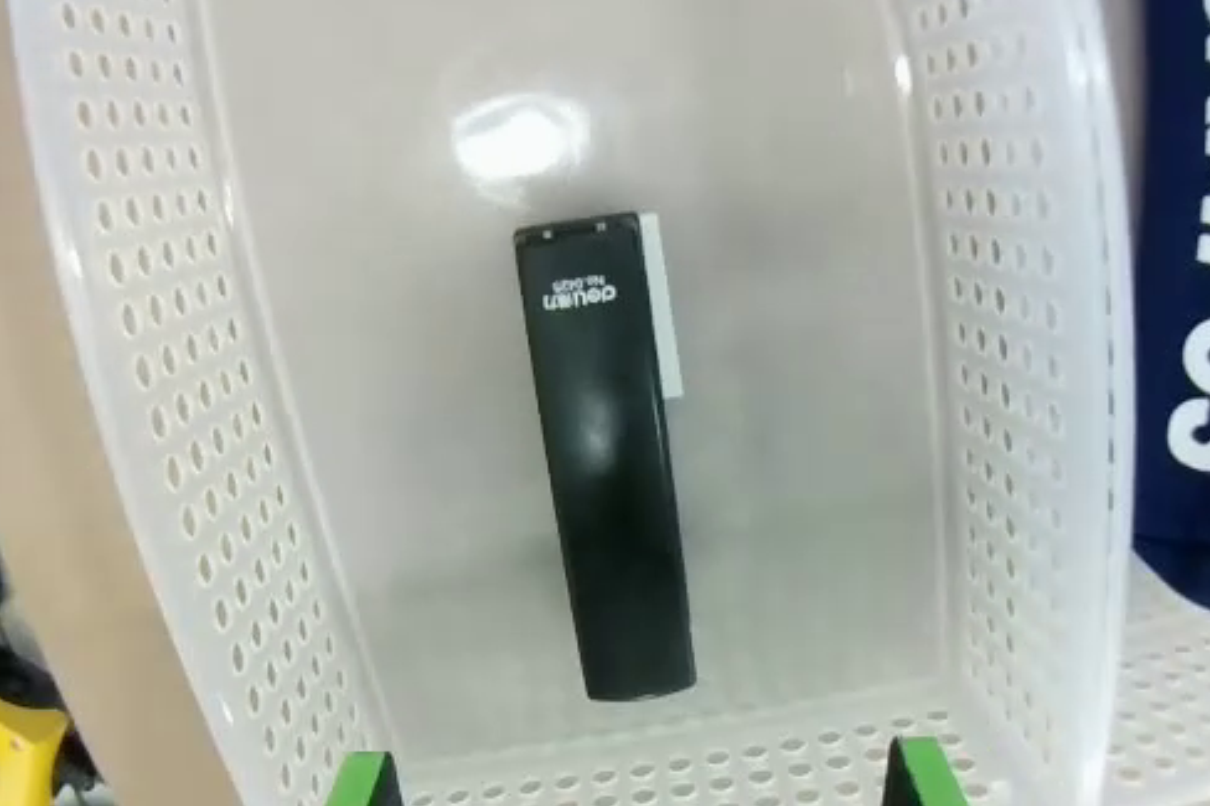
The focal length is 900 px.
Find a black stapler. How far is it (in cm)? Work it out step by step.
Location: (603, 460)
Edges: (576, 221), (639, 698)
Size in the image = sqrt((639 - 576)^2 + (698 - 221)^2) = 481 px
True size ≈ 11.5 cm
Distance from the camera = focal length * true size / size in the image = 900 * 11.5 / 481 = 21.5 cm
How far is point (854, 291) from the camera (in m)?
0.237
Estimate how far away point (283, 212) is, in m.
0.223
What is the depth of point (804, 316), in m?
0.239
